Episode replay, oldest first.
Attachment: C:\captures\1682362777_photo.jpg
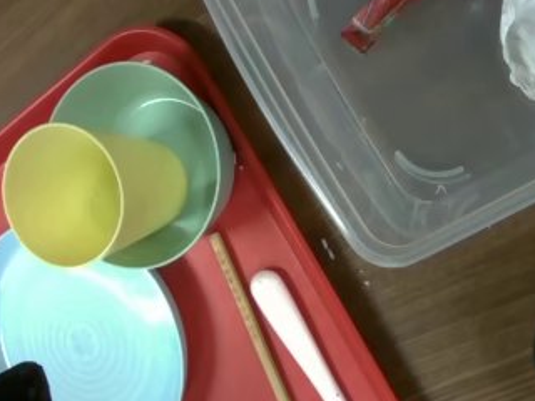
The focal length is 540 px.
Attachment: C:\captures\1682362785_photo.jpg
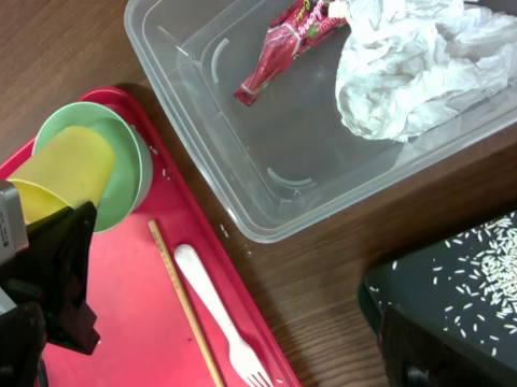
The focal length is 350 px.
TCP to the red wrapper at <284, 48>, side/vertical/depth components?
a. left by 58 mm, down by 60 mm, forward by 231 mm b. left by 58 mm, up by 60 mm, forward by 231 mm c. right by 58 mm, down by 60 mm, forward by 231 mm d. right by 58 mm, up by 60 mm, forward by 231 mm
d

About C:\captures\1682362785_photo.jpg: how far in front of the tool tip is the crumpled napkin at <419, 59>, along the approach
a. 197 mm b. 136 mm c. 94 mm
a

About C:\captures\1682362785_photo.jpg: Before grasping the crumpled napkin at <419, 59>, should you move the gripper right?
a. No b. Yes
b

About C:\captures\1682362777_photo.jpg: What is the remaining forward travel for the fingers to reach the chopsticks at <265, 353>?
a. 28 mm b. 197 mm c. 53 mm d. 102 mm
b

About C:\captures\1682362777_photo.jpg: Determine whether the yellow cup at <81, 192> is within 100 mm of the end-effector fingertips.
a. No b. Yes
a

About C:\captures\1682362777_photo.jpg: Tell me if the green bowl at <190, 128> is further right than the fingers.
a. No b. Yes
a

